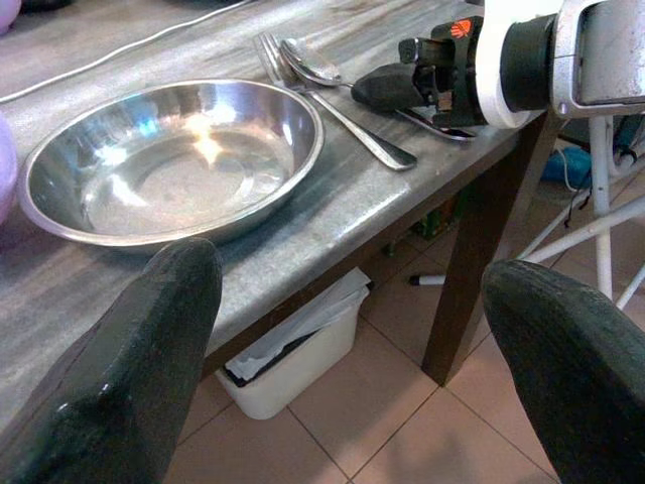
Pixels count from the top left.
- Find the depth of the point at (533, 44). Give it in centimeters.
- 20 centimetres
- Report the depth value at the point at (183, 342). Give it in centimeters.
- 8 centimetres
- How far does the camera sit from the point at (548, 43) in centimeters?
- 20 centimetres
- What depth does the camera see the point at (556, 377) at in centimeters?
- 7 centimetres
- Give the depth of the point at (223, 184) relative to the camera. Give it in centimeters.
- 24 centimetres
